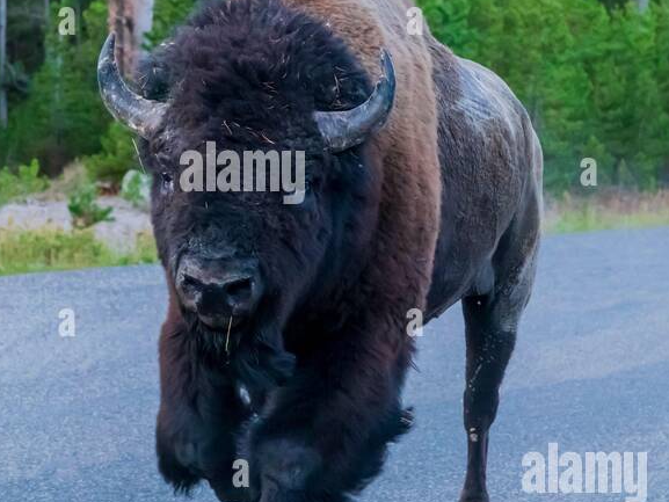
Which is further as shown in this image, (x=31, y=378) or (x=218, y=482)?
(x=31, y=378)

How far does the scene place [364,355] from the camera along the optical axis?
740 cm

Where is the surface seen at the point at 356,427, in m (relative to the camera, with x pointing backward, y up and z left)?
(-7.23, -0.63, -0.08)

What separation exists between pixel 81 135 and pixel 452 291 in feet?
76.1

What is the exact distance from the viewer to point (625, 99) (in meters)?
32.6

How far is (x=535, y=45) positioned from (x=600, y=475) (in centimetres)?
2306

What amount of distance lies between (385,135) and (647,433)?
3.74 meters

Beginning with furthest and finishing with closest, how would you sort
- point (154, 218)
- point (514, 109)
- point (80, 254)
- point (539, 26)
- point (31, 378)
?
point (539, 26) → point (80, 254) → point (31, 378) → point (514, 109) → point (154, 218)

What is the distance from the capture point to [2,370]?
12.4m

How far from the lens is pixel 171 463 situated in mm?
7186

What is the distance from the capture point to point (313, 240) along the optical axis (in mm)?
7028

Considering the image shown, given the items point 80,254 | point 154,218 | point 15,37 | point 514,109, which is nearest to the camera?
point 154,218

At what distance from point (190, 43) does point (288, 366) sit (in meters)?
1.20

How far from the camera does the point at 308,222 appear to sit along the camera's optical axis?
22.9ft

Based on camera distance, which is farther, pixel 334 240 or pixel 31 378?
pixel 31 378

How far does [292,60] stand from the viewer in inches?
282

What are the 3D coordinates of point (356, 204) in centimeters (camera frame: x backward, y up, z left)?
(-736, 17, -8)

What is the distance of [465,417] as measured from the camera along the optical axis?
8.84 meters

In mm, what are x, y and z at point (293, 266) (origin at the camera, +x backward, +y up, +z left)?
(-6920, -52, 140)

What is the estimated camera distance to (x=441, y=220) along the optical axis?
27.3ft

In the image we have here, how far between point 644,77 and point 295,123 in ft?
86.2

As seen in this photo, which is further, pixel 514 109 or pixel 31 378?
pixel 31 378

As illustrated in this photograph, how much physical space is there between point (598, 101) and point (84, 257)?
49.9 feet
